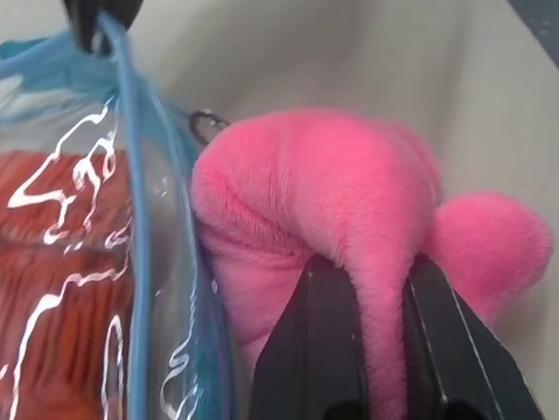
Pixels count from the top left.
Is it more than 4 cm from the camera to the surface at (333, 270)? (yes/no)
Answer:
yes
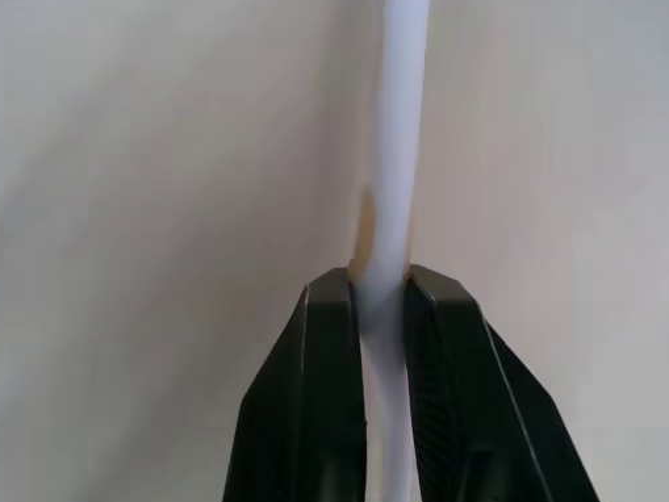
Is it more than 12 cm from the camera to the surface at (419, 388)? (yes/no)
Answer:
no
